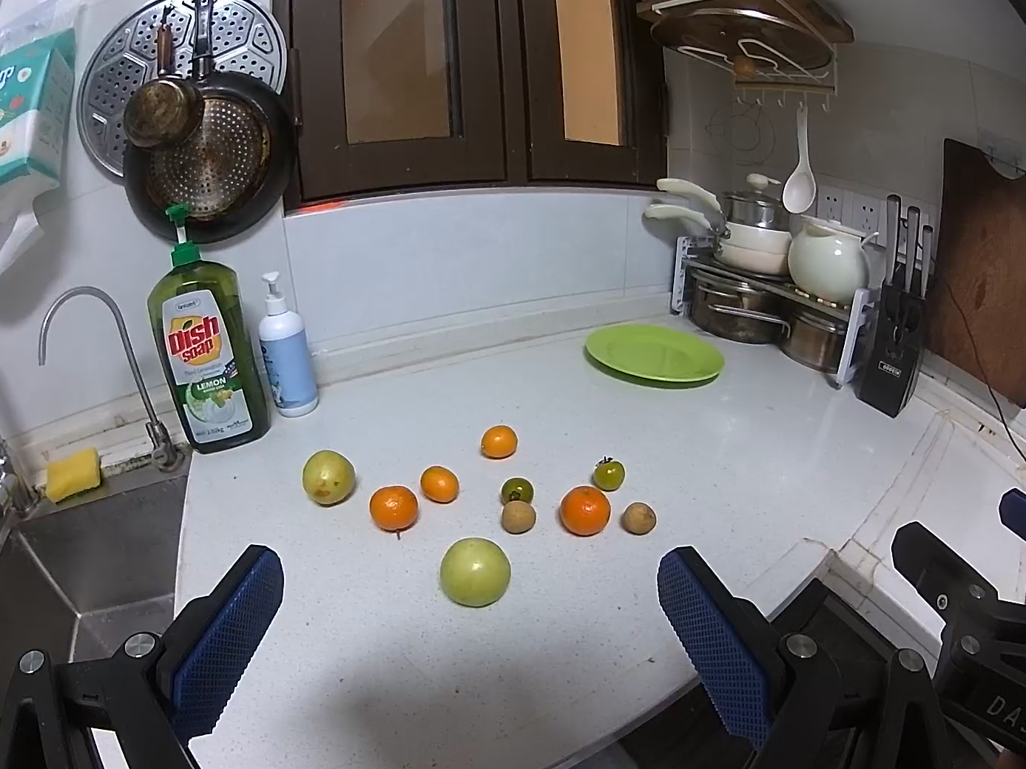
With y pointing up, when moving the mouse from the dish soap bottle seen at (194,306) to the green fruit seen at (473,573), is the vertical offset positive or negative?
negative
Of the two ends of the x-interval covering the green fruit seen at (473,573) and the dish soap bottle seen at (194,306), which, left or right, is set by the green fruit seen at (473,573)?
right
To swap the places of the green fruit seen at (473,573) and the dish soap bottle seen at (194,306), which way in the image must the green fruit seen at (473,573) move, left or right?
left
In OpenGL-style texture coordinates with v = 0 at the bottom of the image, which has the smaller v, the green fruit seen at (473,573) or the dish soap bottle seen at (194,306)?
the green fruit
